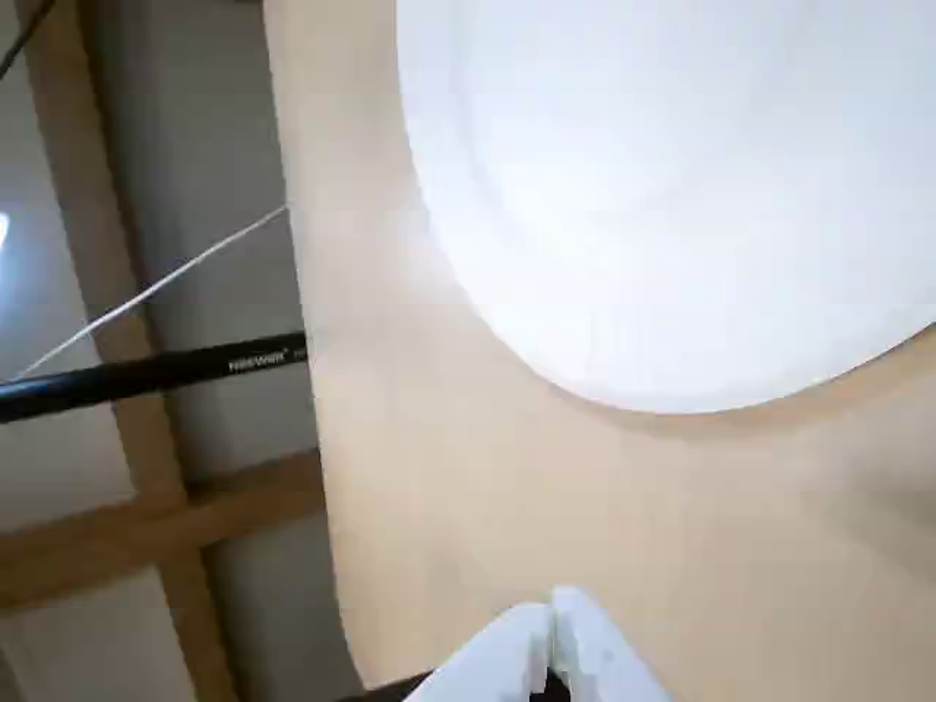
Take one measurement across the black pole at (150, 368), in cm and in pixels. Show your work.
Actual span ≈ 2.8 cm
Edge pixels: (148, 355), (155, 391)
Span in pixels = √((155 - 148)² + (391 - 355)²) = 37 px
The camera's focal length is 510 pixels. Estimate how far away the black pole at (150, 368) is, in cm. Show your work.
Depth = focal length · actual span / span in pixels = 510 · 2.8 / 37 = 38.6 cm
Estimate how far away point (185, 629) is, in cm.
82.1
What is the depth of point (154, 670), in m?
0.821
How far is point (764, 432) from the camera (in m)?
0.113
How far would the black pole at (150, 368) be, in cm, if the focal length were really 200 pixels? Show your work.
Depth = focal length · actual span / span in pixels = 200 · 2.8 / 37 = 15.1 cm
